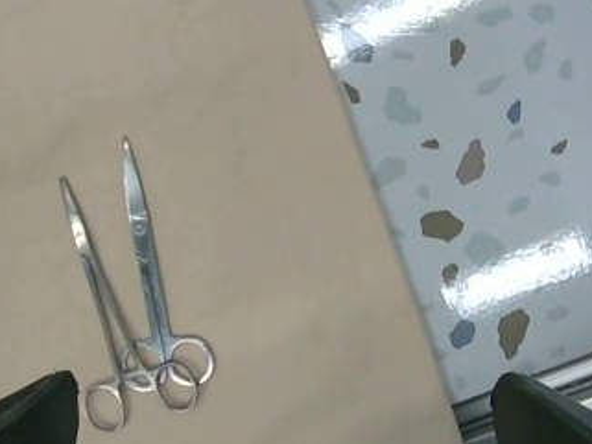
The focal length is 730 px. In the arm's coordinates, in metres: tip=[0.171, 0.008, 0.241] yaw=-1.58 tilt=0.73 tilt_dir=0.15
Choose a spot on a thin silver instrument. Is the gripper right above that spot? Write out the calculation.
Thin silver instrument: at (131, 371)
Where the gripper would land: (351, 269)
Offset right in the image: about -0.118 m
Offset up in the image: about -0.059 m
Image right, in the arm's axes = (cos(yaw), sin(yaw)) = (cos(-1.58), sin(-1.58)) = (-0.009, -1.000)
Image up, in the arm's axes = (-sin(yaw), cos(yaw)) = (1.000, -0.009)
Move = offset right * image right + offset up * image up = -0.118 * (-0.009, -1.000) + (-0.059) * (1.000, -0.009) = (-0.058, 0.119) m
New position = tip + move = (0.171, 0.008) + (-0.058, 0.119) = (0.113, 0.127) m
Length of the move = sqrt((-0.058)^2 + 0.119^2) = 0.132 m
Lined up (within 0.02 m)? 0.132 >= 0.02, so no
